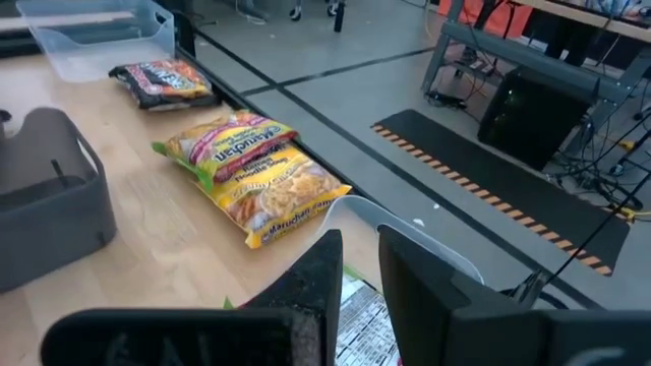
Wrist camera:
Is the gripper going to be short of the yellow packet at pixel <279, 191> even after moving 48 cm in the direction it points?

no

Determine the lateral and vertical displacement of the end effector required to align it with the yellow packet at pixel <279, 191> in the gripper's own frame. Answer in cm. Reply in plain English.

The in-plane displacement from the gripper axis to the yellow packet at pixel <279, 191> amounts to 6 cm left and 7 cm down.

